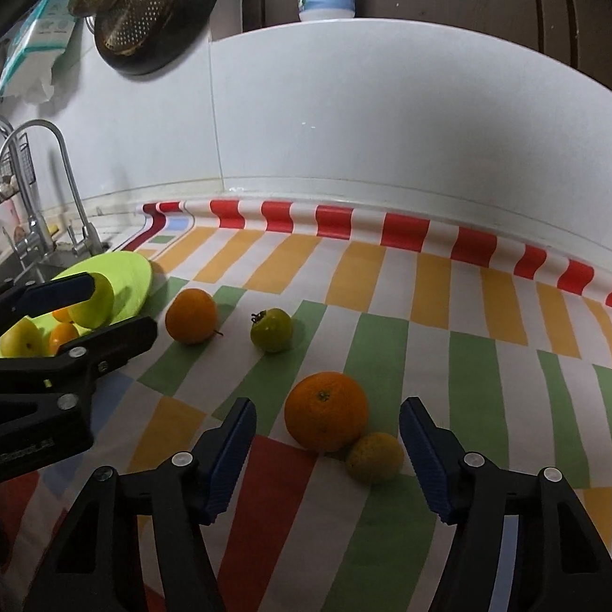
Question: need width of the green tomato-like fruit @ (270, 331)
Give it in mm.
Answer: About 28 millimetres

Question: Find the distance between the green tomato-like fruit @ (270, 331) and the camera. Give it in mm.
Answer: About 179 millimetres

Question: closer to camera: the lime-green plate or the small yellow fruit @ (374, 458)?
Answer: The small yellow fruit

